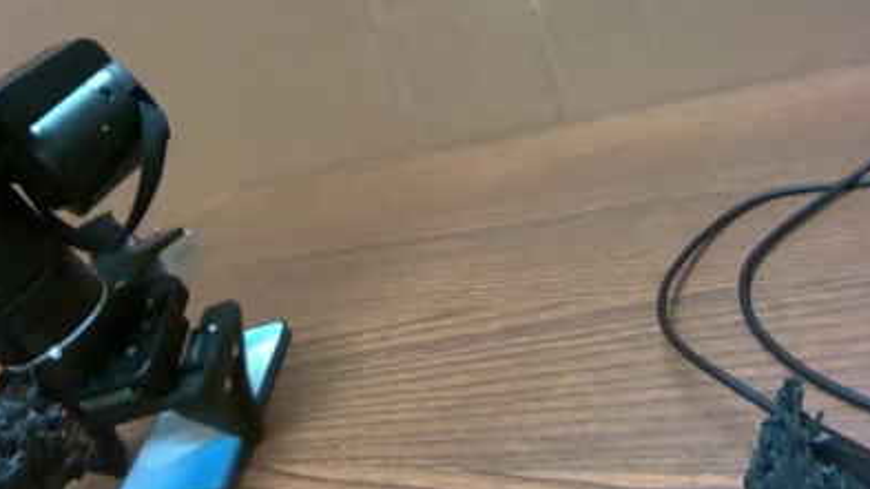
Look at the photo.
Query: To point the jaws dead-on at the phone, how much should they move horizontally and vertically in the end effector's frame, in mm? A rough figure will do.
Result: 123mm left; 236mm down
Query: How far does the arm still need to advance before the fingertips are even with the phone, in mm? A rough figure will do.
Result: Around 218mm
